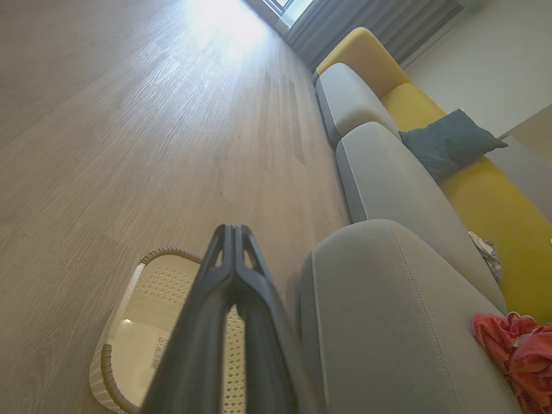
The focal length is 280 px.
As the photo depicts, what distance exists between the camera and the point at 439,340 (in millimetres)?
506

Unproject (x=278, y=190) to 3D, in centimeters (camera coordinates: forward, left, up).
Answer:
(112.1, -0.5, 6.7)

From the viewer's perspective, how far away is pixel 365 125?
5.583 ft

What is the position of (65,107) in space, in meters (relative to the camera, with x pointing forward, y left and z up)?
(0.603, 0.502, 0.238)

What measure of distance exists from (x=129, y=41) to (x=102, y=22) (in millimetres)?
105

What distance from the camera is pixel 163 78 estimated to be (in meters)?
0.972

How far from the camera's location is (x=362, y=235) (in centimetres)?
72.4

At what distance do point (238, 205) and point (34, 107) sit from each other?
1.888 ft

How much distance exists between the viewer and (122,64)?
2.773 ft

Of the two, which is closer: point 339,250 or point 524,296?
point 339,250

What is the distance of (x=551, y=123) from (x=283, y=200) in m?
2.006

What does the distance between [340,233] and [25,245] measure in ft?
2.246

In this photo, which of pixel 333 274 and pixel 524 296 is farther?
pixel 524 296

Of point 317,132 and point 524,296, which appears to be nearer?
point 524,296

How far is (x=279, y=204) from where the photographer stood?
1.063 m

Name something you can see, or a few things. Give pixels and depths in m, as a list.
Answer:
- pillow (444, 140): 1.776 m

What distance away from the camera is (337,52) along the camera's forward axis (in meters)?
2.621

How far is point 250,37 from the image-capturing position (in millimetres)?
2163
